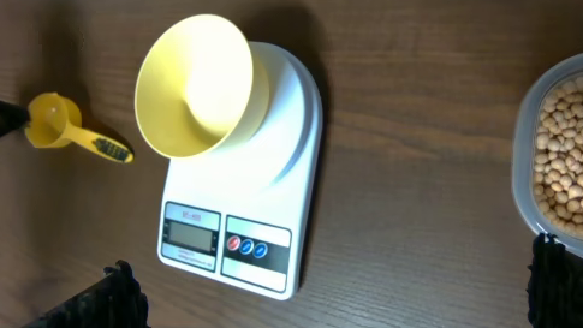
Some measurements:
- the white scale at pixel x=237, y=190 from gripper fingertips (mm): 262
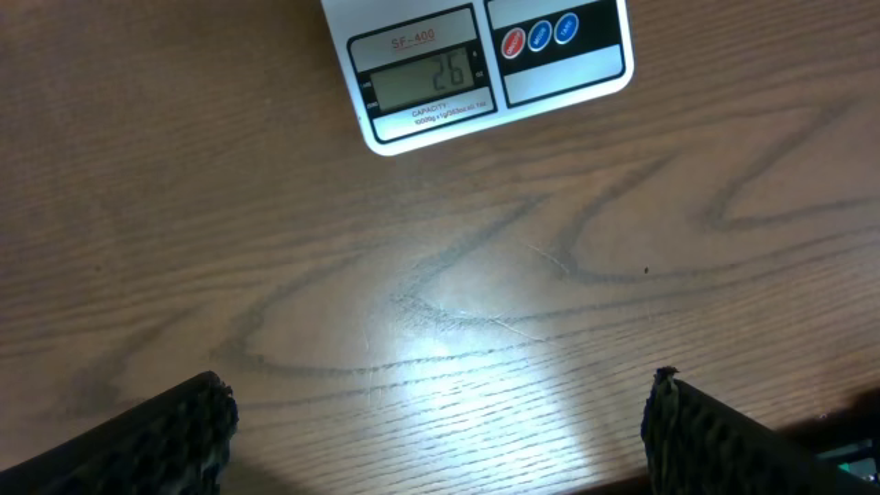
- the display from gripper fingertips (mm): 186
